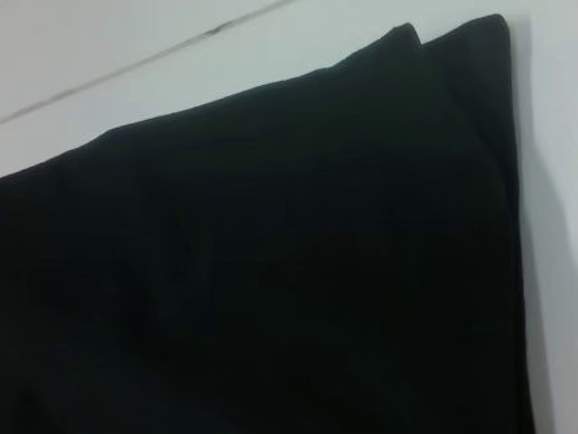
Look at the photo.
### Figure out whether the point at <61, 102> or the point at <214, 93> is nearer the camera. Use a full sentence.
The point at <214, 93> and the point at <61, 102> differ in depth, and the closer of them is the point at <214, 93>.

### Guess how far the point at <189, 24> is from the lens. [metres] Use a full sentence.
The distance between the camera and the point at <189, 24> comes out to 0.421m.

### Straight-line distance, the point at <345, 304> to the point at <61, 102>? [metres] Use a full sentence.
The real-world distance between the point at <345, 304> and the point at <61, 102> is approximately 0.245m.

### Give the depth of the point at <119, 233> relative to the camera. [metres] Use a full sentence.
The image puts the point at <119, 233> at a depth of 0.357m.

